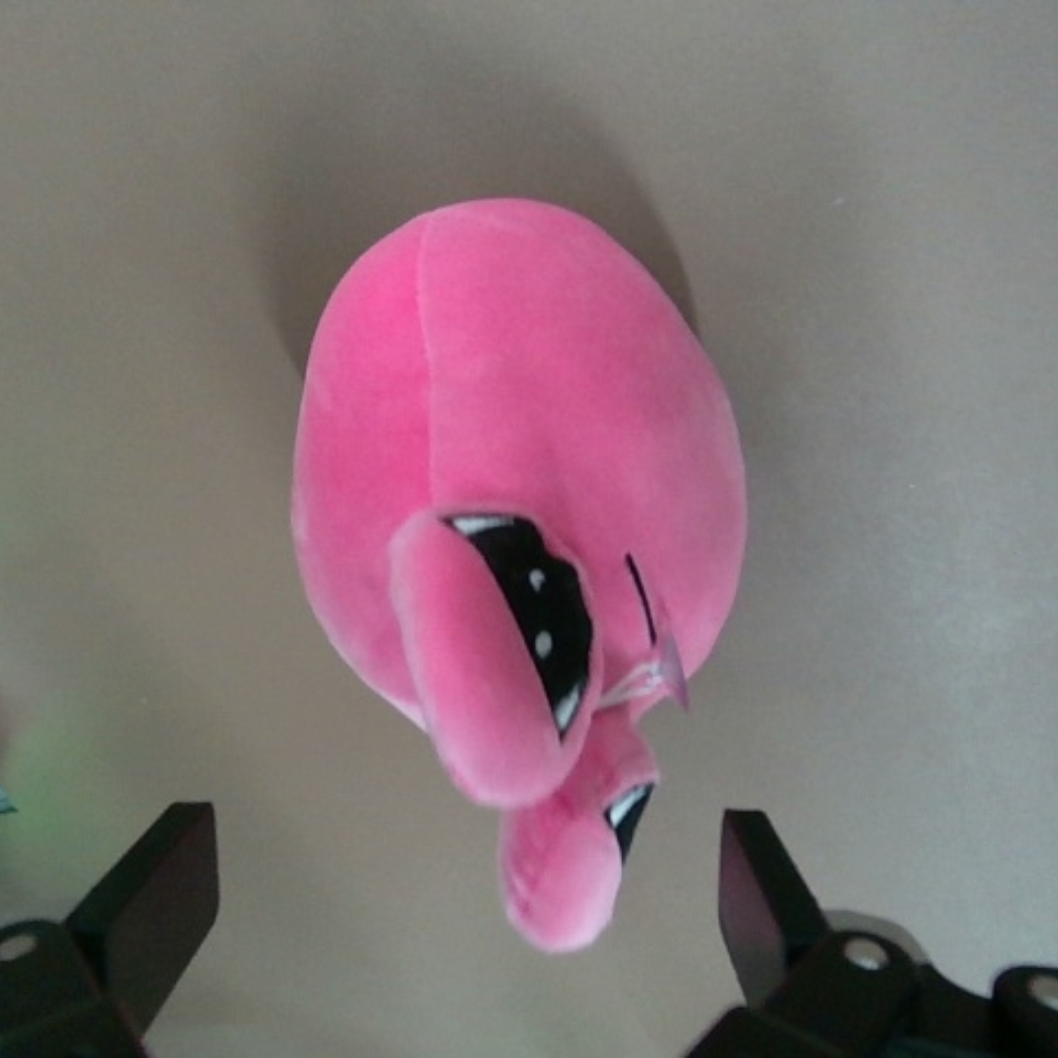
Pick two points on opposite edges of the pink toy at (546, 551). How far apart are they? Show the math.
Actual size ≈ 13.2 cm
Edges: (357, 673), (734, 431)
Size in the image = √((734 - 357)² + (673 - 431)²) = 448 px
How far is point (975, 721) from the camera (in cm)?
36.6
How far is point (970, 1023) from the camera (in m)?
0.099
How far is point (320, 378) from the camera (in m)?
0.231
